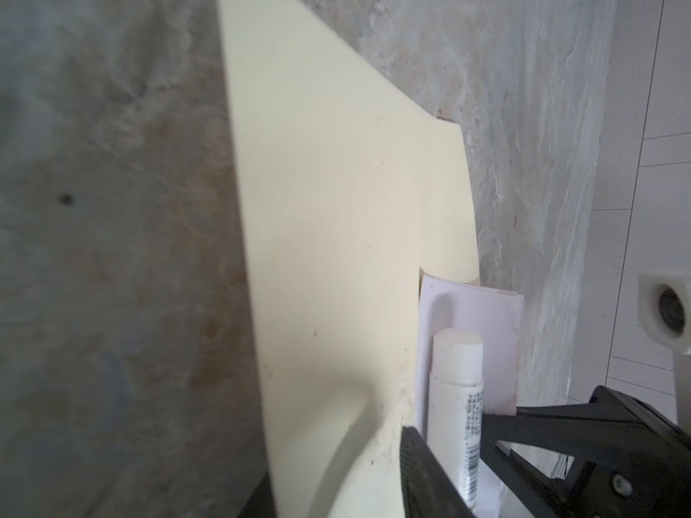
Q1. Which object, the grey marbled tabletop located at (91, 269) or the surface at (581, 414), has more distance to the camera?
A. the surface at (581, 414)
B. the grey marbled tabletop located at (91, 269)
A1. A. the surface at (581, 414)

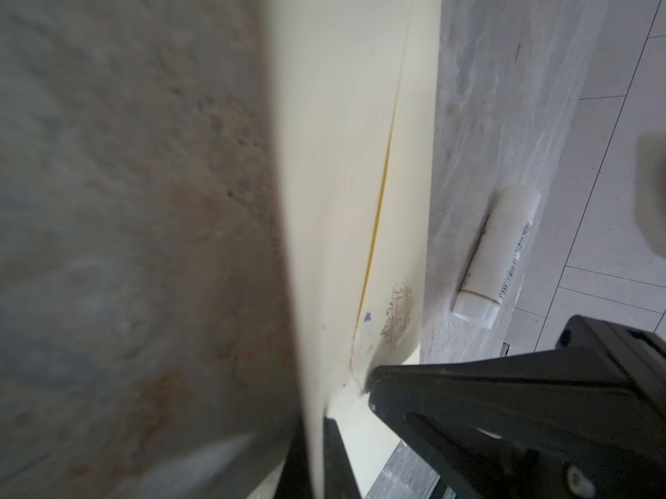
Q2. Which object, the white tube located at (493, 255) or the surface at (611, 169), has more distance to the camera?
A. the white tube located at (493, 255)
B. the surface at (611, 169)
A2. B. the surface at (611, 169)

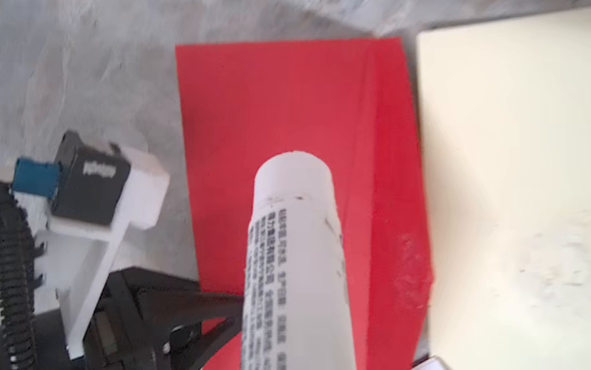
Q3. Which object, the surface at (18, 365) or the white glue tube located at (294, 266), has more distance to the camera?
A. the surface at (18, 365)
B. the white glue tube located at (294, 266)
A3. A. the surface at (18, 365)

